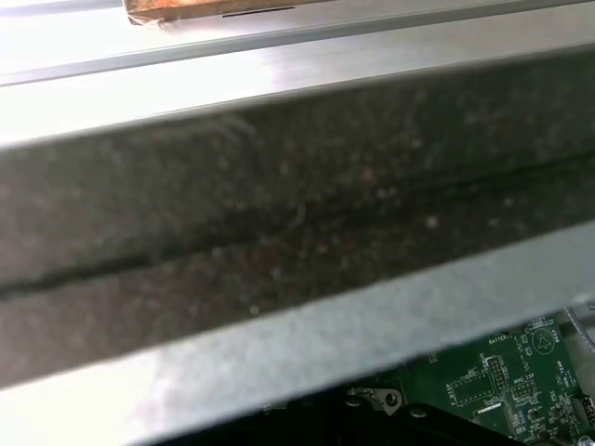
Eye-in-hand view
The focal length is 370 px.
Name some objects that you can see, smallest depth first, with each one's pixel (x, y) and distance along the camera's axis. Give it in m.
green circuit board: [520, 384]; 0.177 m
gray metal bar: [38, 110]; 0.192 m
gray metal bar: [43, 45]; 0.195 m

